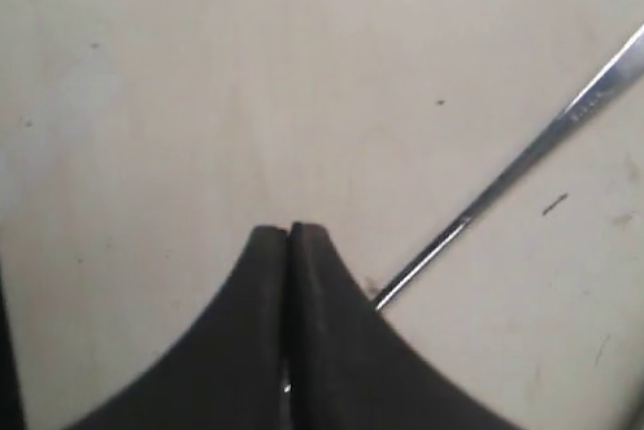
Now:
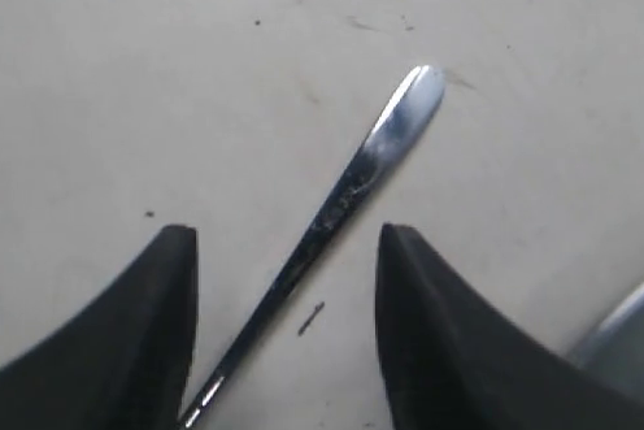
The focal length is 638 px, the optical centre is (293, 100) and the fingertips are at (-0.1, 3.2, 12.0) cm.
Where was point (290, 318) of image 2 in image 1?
[532, 187]
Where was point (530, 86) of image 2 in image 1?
out of view
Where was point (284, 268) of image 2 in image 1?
[534, 142]
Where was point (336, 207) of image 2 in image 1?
[582, 104]
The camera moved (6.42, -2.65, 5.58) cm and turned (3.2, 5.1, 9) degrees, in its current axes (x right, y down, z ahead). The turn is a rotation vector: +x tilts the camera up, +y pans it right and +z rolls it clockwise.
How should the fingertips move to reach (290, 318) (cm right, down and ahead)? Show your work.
Same point in image 1: (532, 187)
Lens distortion: small
Corrected for the turn = (532, 187) rotated by (-3.2, -5.1, -9) degrees = (484, 187)
Disparity in x = 484 - 290 = 194 px
Pixels from centre = 484 - 293 = 191 px
Depth = (focal length × move right - pixels from centre × move ahead) / disparity = (638 × 6.42 - 191 × 5.58) / 194 = (4095.96 - 1065.78) / 194 = 3030.18 / 194 = 15.6 cm
Right of the camera = (x - centre x) × depth / focal length = (290 - 293) × 15.6 / 638 = -0.1 cm
Down from the camera = (y - centre y) × depth / focal length = (318 - 100) × 15.6 / 638 = 5.3 cm
From the fingertips = (right, down, depth) - fingertips = (-0.1, 5.3, 15.6) - (-0.1, 3.2, 12.0) = (0.0, 2.1, 3.6) cm
Would closing now pinch that exact spot? no
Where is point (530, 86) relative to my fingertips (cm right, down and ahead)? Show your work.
Same point in image 1: out of view, so can't triangulate
Depth by eye ≈ 16.3 cm
Right of the camera = (x - centre x) × depth / focal length = (530 - 293) × 16.3 / 638 = 6.1 cm
Down from the camera = (y - centre y) × depth / focal length = (86 - 100) × 16.3 / 638 = -0.4 cm
From the fingertips = (right, down, depth) - fingertips = (6.1, -0.4, 16.3) - (-0.1, 3.2, 12.0) = (6.2, -3.6, 4.3) cm
Would closing now pinch that exact spot? no
